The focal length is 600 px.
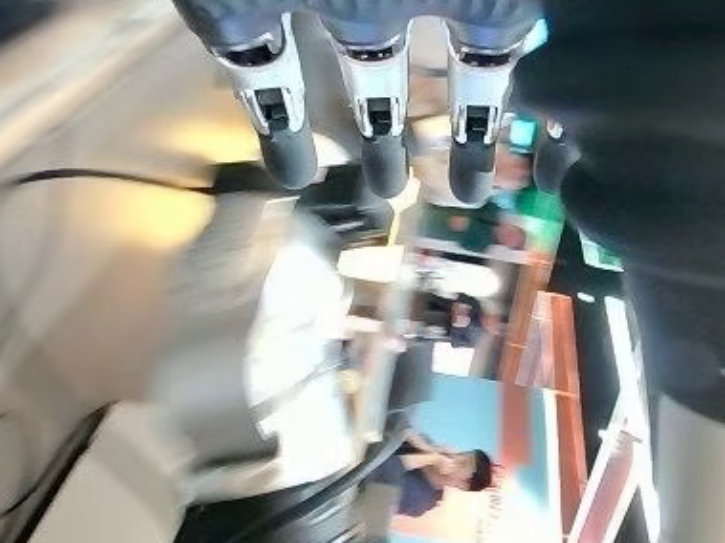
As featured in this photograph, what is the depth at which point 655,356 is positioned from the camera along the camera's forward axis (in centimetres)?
9.1

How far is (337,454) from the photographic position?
27.5 centimetres

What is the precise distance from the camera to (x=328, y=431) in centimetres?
27.3

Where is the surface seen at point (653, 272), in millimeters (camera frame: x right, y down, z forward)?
(35, 0, 69)

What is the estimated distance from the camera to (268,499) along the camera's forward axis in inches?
10.04

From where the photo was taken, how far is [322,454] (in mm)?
268

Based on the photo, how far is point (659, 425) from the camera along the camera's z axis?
0.342 feet

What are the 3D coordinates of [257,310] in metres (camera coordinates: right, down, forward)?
(-0.043, 0.017, 0.249)

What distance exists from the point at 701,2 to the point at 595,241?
0.033 metres

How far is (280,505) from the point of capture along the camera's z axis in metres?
0.255

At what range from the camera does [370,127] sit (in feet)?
0.602

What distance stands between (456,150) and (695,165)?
0.134 m

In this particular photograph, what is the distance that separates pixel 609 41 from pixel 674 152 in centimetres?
1.3

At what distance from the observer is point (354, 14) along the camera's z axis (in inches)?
3.92

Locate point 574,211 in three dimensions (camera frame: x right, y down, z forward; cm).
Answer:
(2.8, -0.8, 7.7)

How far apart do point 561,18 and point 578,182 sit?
21mm
